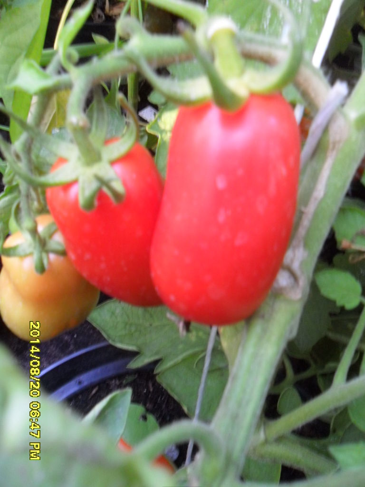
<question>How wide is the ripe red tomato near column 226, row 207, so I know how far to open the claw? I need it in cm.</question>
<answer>I'd put it at 3.7 cm.</answer>
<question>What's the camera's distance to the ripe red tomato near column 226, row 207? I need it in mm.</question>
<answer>Roughly 191 mm.</answer>
